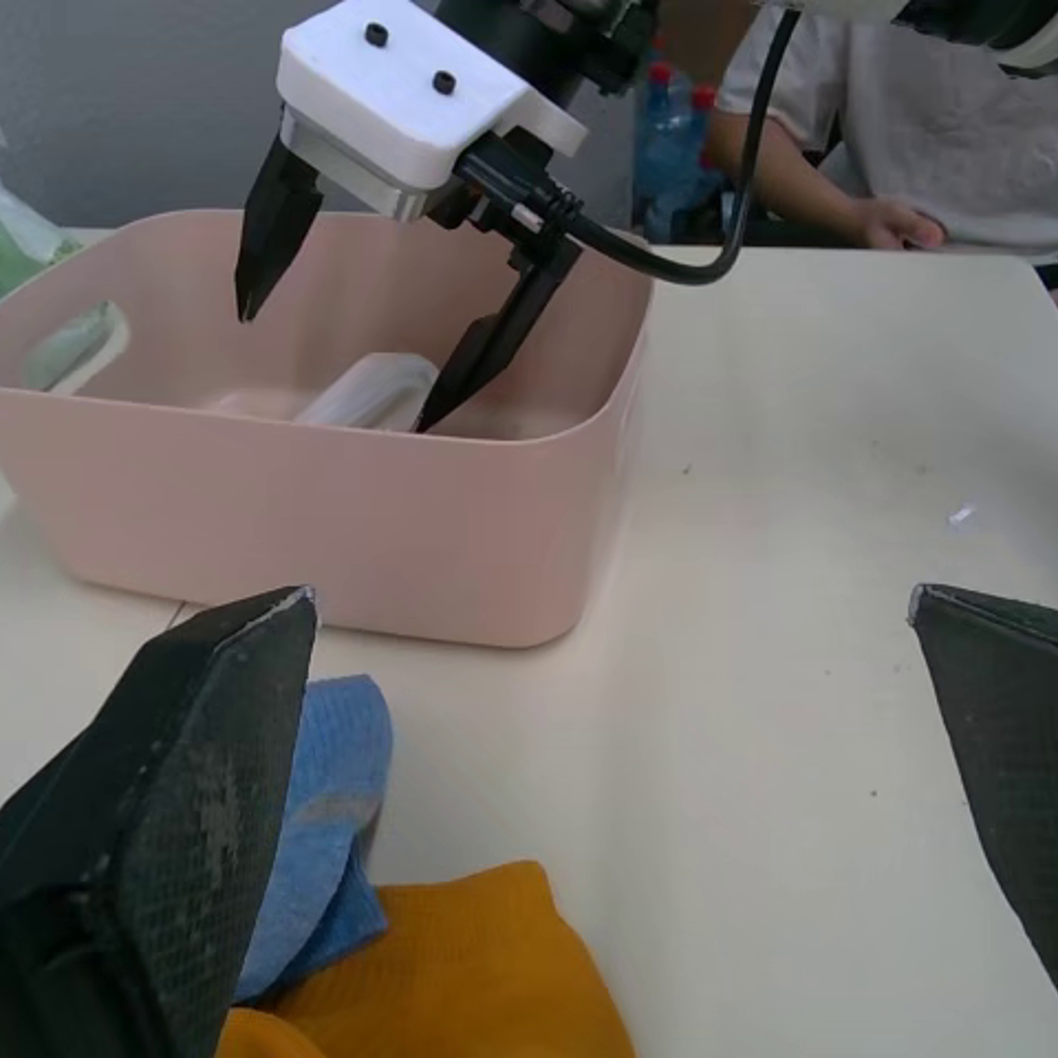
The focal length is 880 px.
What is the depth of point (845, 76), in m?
0.900
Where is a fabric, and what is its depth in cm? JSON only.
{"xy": [320, 913], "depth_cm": 21.2}
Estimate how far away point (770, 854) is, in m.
0.247
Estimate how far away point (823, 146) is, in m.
0.943
